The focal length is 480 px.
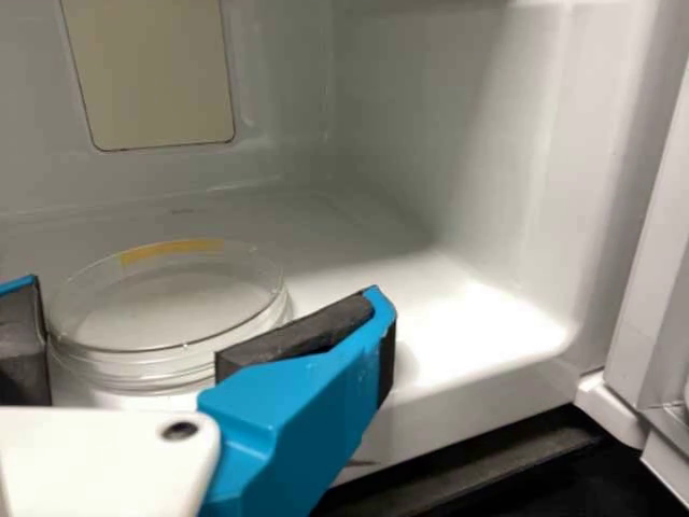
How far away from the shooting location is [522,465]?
0.209 m

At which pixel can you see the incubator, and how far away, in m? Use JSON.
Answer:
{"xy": [463, 303], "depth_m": 0.242}

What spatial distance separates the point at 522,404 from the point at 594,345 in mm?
40

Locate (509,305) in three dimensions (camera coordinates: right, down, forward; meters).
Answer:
(0.081, 0.024, 0.233)

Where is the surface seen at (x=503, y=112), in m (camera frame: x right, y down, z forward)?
(0.074, -0.065, 0.222)

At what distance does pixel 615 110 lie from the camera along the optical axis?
0.165 meters

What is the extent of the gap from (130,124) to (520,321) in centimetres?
31.7

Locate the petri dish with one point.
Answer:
(163, 270)

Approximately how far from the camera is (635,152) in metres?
0.168

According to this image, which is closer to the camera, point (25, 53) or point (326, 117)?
point (25, 53)

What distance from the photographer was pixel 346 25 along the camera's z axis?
1.239ft

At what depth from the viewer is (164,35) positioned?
35.9 cm

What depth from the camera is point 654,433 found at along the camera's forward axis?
18.3cm

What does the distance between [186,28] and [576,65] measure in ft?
0.954

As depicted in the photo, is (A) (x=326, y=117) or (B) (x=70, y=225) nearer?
(B) (x=70, y=225)

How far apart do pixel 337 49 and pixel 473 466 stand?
32.7cm

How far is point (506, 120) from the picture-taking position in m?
0.220

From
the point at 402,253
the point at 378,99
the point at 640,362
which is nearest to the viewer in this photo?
the point at 640,362

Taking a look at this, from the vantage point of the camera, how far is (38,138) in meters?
0.357
